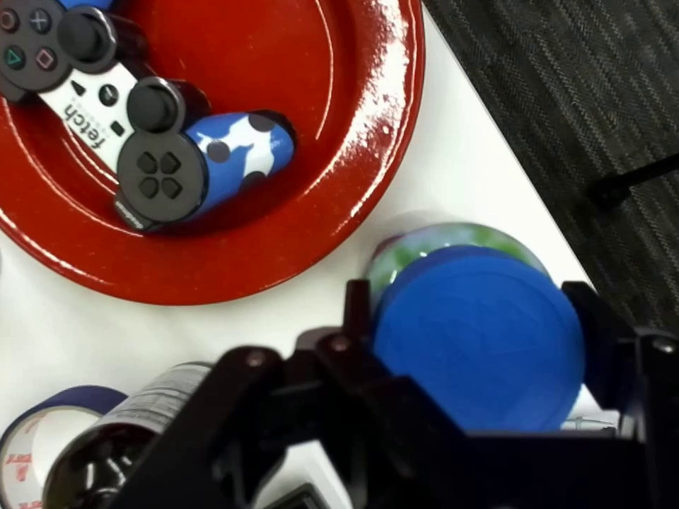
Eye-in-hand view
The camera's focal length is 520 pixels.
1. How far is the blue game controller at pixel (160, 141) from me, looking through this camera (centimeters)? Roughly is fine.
Approx. 25 centimeters
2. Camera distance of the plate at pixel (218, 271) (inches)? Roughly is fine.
Approx. 11 inches
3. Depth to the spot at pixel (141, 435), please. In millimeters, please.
Approx. 214 millimeters
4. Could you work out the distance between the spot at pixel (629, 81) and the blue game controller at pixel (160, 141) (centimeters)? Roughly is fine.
Approx. 104 centimeters
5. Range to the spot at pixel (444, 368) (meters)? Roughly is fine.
Approx. 0.14 meters
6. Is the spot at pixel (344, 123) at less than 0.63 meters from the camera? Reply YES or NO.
YES
